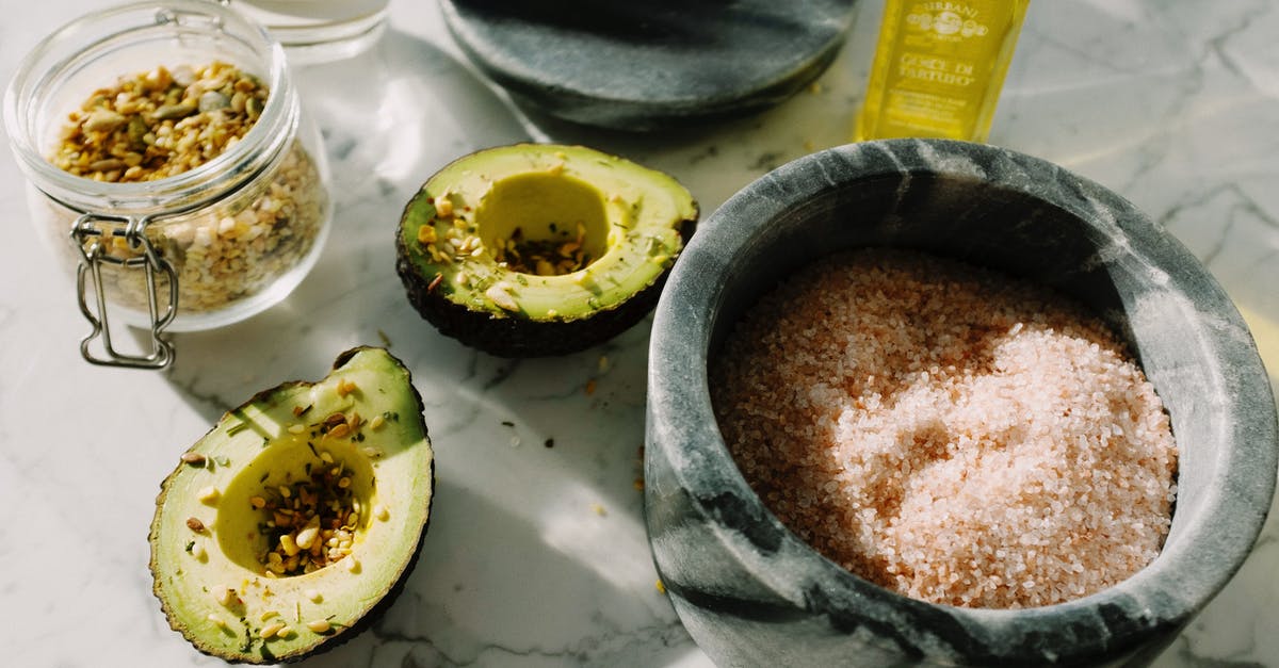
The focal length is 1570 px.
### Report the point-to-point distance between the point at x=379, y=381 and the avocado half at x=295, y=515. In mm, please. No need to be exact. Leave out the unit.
45

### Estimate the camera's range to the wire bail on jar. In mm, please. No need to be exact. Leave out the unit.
466

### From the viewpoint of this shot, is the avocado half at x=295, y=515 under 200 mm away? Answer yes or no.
no

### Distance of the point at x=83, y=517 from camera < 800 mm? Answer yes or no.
yes

